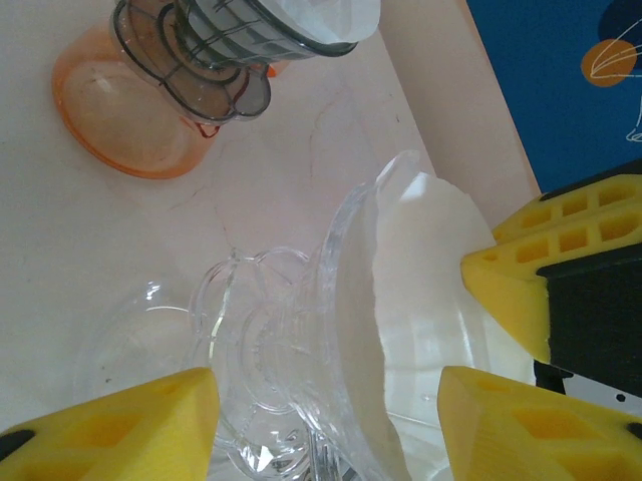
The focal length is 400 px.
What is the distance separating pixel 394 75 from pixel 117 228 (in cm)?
53.7

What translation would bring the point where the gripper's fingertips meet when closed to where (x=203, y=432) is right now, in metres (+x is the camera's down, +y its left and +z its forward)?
(0.007, 0.027, -0.009)

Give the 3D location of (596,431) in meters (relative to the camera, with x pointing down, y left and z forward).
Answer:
(0.030, -0.044, 0.062)

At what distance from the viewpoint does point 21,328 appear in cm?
19.9

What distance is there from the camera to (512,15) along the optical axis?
23.31 inches

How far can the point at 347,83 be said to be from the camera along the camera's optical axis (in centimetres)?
52.2

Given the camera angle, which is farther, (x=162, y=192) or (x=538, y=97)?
(x=538, y=97)

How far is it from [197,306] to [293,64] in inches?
11.97

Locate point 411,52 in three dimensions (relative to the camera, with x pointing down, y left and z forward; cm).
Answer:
(-32.9, -15.9, 68.9)

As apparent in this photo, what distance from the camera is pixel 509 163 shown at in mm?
638

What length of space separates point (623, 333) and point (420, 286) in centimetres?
5.9

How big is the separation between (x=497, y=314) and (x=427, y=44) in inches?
25.94

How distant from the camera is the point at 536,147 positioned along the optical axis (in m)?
0.611

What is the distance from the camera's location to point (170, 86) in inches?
7.75

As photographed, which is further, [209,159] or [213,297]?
[209,159]

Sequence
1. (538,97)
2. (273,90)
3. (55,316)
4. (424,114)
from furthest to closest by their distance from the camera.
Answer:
(424,114) → (538,97) → (273,90) → (55,316)

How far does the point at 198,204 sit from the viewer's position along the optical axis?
0.298 metres

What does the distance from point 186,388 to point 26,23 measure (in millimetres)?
281

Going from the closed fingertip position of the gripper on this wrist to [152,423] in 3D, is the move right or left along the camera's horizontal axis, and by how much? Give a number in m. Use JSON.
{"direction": "left", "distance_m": 0.030}

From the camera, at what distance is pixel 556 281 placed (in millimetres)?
110

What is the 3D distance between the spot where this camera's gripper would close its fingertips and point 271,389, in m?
0.210

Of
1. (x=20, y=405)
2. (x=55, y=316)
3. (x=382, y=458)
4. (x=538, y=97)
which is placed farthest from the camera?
(x=538, y=97)

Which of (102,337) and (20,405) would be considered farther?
(102,337)

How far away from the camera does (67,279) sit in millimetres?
220

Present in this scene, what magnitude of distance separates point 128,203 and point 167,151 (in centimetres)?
5.2

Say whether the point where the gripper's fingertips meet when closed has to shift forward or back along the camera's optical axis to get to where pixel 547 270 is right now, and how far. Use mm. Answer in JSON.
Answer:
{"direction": "forward", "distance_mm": 21}

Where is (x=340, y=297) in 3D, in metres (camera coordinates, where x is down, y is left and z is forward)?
(0.014, -0.005, 0.099)
